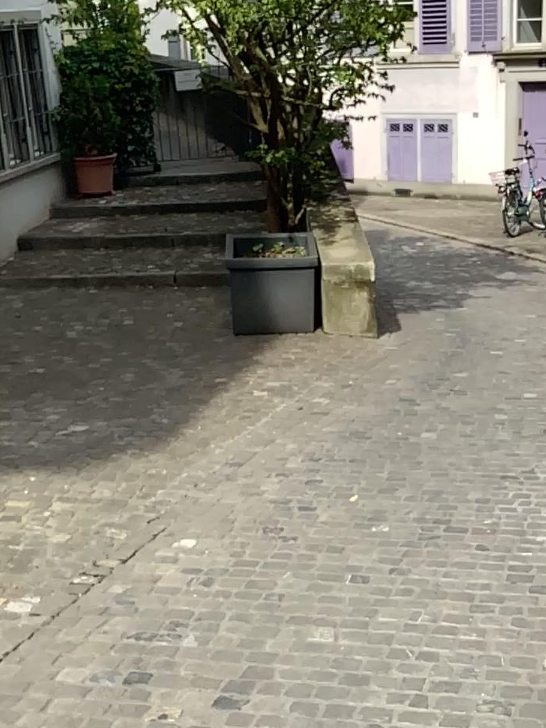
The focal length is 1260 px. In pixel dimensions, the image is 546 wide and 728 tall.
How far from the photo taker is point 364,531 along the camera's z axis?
4.90 meters

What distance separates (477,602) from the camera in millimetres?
4114

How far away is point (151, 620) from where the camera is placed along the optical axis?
13.5 feet

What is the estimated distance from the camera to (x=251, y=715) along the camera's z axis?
3.39m

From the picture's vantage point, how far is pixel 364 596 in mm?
4217

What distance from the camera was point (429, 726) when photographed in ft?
10.7
